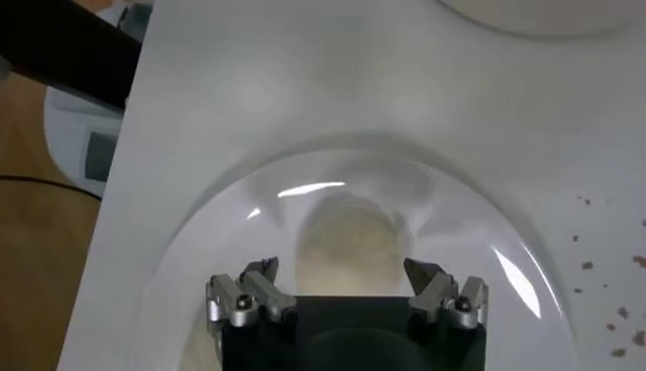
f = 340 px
(1) Give me the depth of the baozi at (353,243).
Solution: 25.8 cm.
(2) Q: distance between the baozi at (353,243) and the point at (544,160)?
Solution: 17.0 cm.
(3) I'd like to know which is nearer the camera: the point at (55,254) or the point at (278,214).
Solution: The point at (278,214).
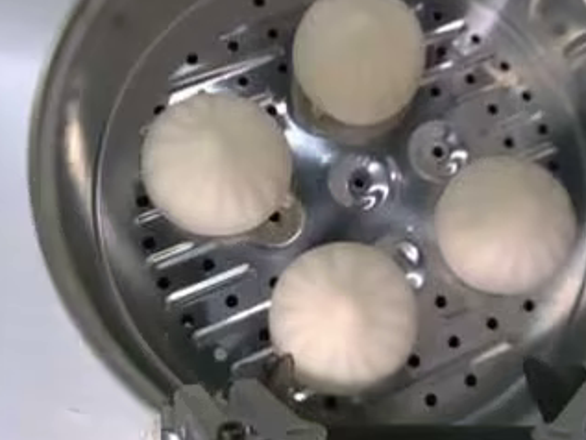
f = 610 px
(4) Give me the depth of the point at (472,61).
Solution: 36.2 cm.
(5) Q: distance between the point at (439,89) and the point at (244,73)?
Solution: 11.4 cm.
(6) I'd like to know which is nearer the camera: the point at (439,89) or the point at (481,415).
Solution: The point at (481,415).
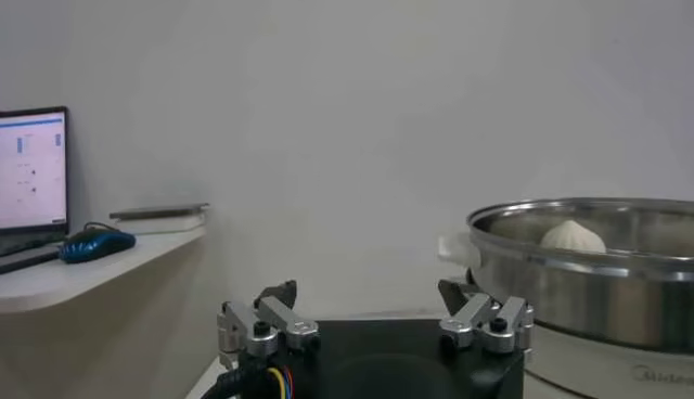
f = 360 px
(7) Give me the depth of the point at (488,54).
Solution: 62.5 cm.
(8) Q: distance between the steamer at (586,271) and the point at (614,346)?
Solution: 5.9 cm.
(9) I'd like to know which is nearer the camera: the steamer at (586,271) or the point at (534,161).
Solution: The steamer at (586,271).
